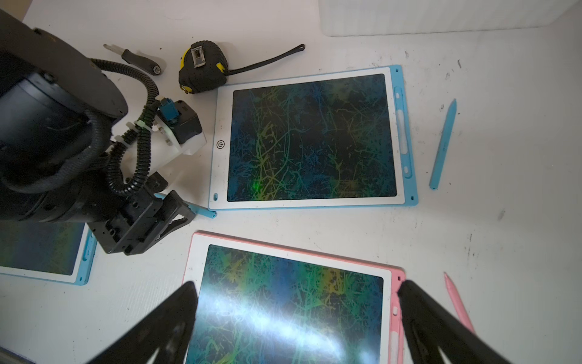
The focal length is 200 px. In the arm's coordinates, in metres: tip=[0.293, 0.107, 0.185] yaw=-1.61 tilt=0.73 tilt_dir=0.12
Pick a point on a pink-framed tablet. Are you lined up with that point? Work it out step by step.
Pink-framed tablet: pixel (288, 304)
Where the gripper would land if lowered straight down: (312, 258)
Offset right in the picture ~ -0.031 m
Offset up in the picture ~ -0.051 m
Picture right, in the arm's axes = (cos(yaw), sin(yaw)) = (cos(-1.61), sin(-1.61)) = (-0.039, -0.999)
Picture up, in the arm's axes = (-sin(yaw), cos(yaw)) = (0.999, -0.039)
Move = offset right * picture right + offset up * picture up = -0.031 * (-0.039, -0.999) + (-0.051) * (0.999, -0.039) = (-0.050, 0.033) m
Target = tip + move = (0.293, 0.107) + (-0.050, 0.033) = (0.243, 0.140) m
Distance to move = sqrt((-0.050)**2 + 0.033**2) = 0.060 m
Lined up (within 0.02 m)? 0.060 >= 0.02, so no
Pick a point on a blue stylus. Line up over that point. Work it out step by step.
Blue stylus: pixel (447, 129)
Where the gripper would land if lowered straight down: (312, 258)
Offset right in the picture ~ 0.177 m
Offset up in the picture ~ 0.152 m
Picture right, in the arm's axes = (cos(yaw), sin(yaw)) = (cos(-1.61), sin(-1.61)) = (-0.039, -0.999)
Picture up, in the arm's axes = (-sin(yaw), cos(yaw)) = (0.999, -0.039)
Move = offset right * picture right + offset up * picture up = 0.177 * (-0.039, -0.999) + 0.152 * (0.999, -0.039) = (0.145, -0.183) m
Target = tip + move = (0.293, 0.107) + (0.145, -0.183) = (0.438, -0.076) m
Distance to move = sqrt(0.145**2 + (-0.183)**2) = 0.233 m
Lined up to begin with (within 0.02 m)? 0.233 >= 0.02, so no
